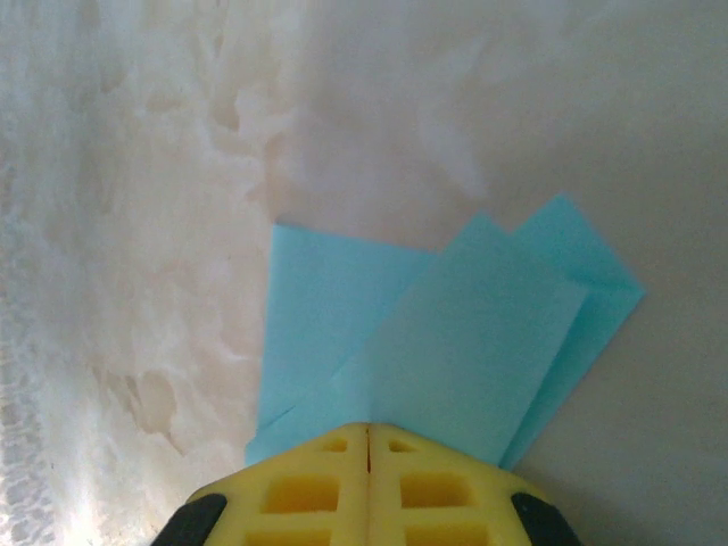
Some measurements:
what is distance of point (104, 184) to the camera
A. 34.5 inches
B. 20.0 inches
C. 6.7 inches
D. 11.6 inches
C

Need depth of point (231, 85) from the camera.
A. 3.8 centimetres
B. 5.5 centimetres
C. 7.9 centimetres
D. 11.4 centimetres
D

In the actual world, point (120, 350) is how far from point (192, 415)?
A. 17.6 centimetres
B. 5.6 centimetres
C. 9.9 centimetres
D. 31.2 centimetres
B

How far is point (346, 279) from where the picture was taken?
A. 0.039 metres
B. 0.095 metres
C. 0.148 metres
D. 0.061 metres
B

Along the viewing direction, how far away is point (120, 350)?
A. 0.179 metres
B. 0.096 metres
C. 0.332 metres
A

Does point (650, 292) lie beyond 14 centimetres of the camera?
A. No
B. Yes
A

